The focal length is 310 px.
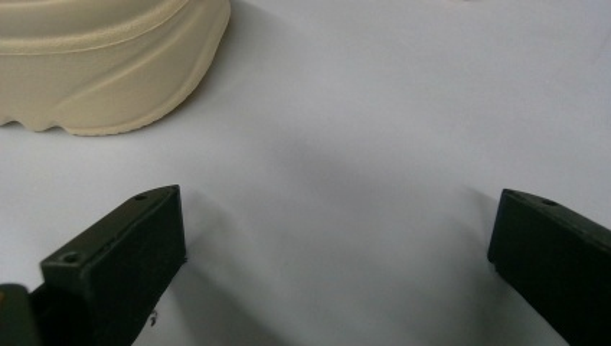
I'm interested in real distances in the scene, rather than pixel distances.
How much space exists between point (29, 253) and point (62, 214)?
0.022m

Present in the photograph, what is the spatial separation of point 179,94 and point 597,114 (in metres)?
0.172

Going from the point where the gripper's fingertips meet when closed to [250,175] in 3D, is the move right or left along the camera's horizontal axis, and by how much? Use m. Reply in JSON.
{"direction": "left", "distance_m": 0.030}

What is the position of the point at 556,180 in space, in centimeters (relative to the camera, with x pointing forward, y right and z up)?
(11.8, 9.6, -0.3)

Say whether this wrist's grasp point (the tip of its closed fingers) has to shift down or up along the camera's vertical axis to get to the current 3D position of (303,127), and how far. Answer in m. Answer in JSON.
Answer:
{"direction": "up", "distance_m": 0.025}

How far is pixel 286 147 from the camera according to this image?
0.124 m

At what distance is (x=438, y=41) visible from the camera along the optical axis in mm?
142

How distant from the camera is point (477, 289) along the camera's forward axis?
4.11 inches

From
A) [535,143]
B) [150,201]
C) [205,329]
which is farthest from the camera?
[535,143]

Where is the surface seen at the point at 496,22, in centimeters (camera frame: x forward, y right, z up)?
(14.6, 9.0, 7.1)

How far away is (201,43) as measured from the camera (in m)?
0.123

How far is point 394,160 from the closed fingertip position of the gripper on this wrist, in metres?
0.030

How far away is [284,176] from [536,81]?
11.7 cm

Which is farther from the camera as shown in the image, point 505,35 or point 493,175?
point 505,35

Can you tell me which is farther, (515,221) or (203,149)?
(203,149)

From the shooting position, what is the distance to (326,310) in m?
0.102

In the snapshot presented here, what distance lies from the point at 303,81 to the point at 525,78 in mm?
96

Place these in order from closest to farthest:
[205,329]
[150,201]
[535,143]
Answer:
1. [150,201]
2. [205,329]
3. [535,143]

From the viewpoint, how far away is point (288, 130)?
0.413 feet

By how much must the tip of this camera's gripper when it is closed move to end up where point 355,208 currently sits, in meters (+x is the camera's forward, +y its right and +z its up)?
(0.003, 0.010, -0.006)

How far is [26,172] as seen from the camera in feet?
0.401

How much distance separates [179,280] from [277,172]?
2.01 inches

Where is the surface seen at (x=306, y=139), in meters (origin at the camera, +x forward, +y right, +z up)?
(0.125, 0.001, 0.013)

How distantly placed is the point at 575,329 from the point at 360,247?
5.8 cm

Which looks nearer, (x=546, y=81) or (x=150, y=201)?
(x=150, y=201)

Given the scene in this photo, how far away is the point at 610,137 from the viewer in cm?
12.5

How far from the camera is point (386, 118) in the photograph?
0.129m
